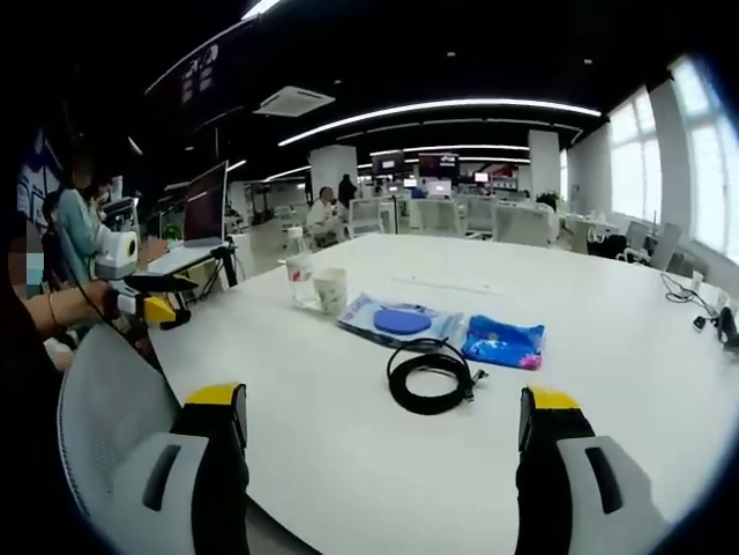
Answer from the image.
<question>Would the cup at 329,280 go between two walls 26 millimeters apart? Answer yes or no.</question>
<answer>No</answer>
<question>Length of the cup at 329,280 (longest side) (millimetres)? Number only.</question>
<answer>101</answer>
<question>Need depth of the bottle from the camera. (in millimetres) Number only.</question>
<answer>498</answer>
